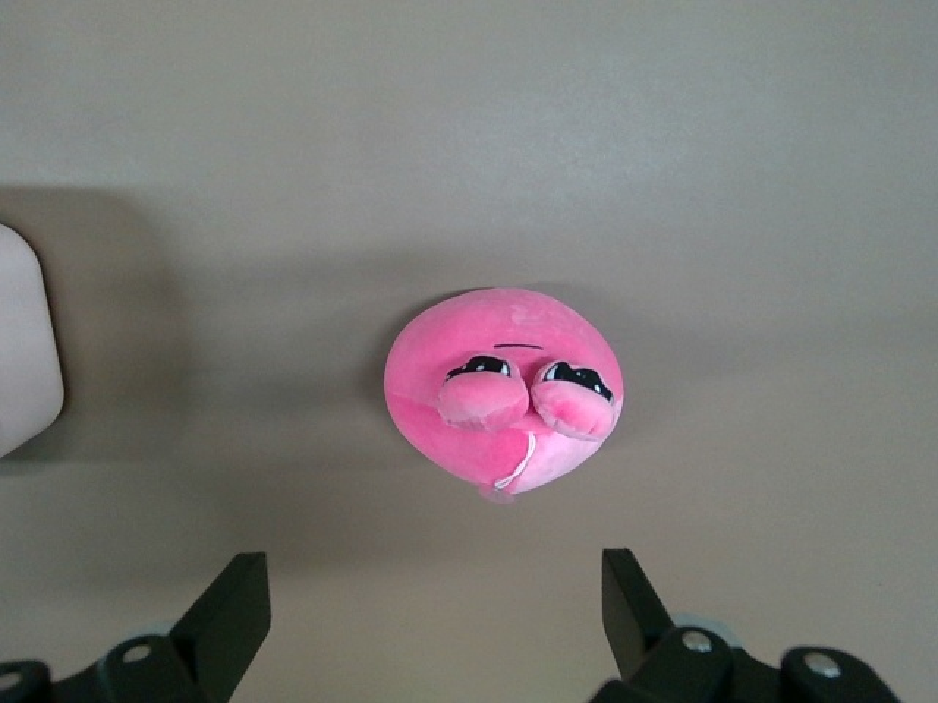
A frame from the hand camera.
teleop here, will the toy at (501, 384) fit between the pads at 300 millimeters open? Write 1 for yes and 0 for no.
1
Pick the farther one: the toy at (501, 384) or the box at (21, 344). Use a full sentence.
Out of the toy at (501, 384) and the box at (21, 344), the one further from the camera is the box.
